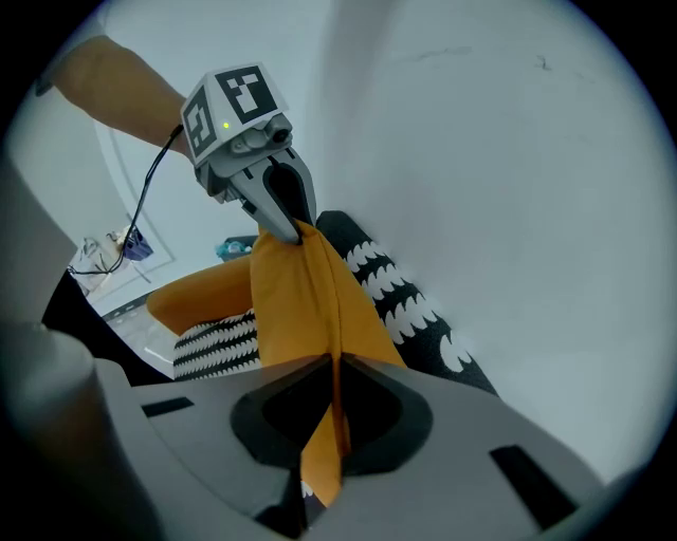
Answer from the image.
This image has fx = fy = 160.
How much more distant from the viewpoint is the surface at (362, 284) than the surface at (461, 368)?
=> Approx. 0.119 meters.
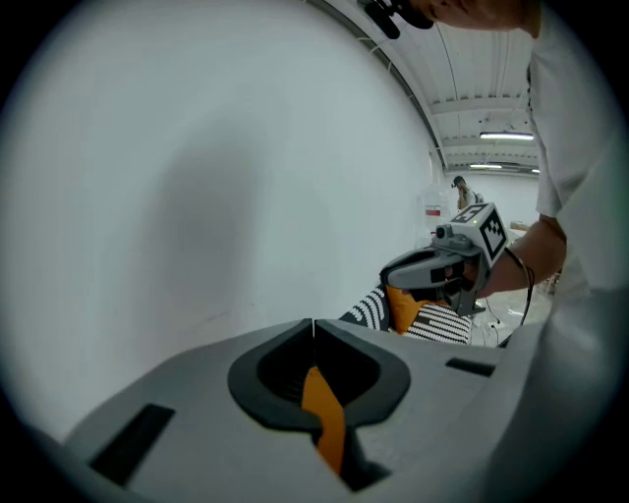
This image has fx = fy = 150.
How much more distant from the viewpoint is the surface at (381, 222) than the surface at (330, 242)?
=> Approx. 0.271 meters.
